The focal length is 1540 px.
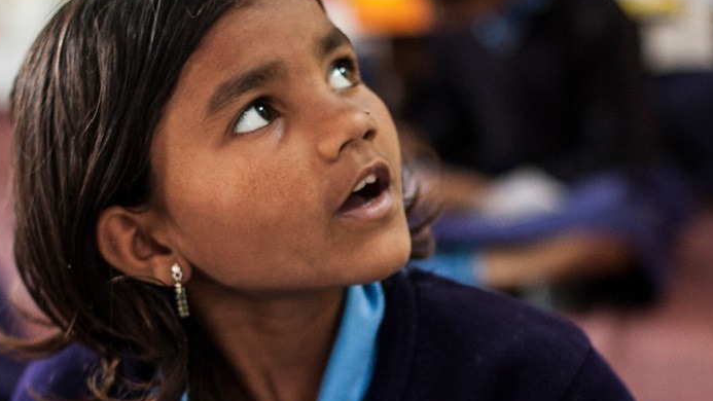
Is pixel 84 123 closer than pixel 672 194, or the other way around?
pixel 84 123

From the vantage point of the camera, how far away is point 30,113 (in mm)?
1013

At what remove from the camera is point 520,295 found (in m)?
2.94

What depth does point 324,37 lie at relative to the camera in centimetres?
100

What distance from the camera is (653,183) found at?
303 centimetres

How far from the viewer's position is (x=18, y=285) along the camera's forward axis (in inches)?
44.7

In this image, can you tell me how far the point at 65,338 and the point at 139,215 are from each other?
0.13 meters

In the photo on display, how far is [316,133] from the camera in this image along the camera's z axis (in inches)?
37.7

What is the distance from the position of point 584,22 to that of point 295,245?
2.08m

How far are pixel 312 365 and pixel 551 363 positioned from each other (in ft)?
0.58

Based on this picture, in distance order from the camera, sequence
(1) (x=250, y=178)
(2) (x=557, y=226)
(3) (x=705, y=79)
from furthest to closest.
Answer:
(3) (x=705, y=79)
(2) (x=557, y=226)
(1) (x=250, y=178)

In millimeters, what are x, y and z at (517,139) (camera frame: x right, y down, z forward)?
(317, -120, 3069)

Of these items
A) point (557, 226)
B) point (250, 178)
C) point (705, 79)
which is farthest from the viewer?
point (705, 79)

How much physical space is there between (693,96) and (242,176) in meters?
2.90

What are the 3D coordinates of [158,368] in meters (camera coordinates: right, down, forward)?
(-0.14, 0.12, 1.05)

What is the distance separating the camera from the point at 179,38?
95cm

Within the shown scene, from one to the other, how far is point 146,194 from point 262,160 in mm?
89

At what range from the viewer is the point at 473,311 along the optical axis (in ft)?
3.43

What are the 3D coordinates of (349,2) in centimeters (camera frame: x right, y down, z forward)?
(-2, -40, 317)

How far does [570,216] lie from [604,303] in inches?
8.7

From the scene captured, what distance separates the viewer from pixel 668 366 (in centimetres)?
261

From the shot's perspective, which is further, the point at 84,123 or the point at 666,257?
the point at 666,257
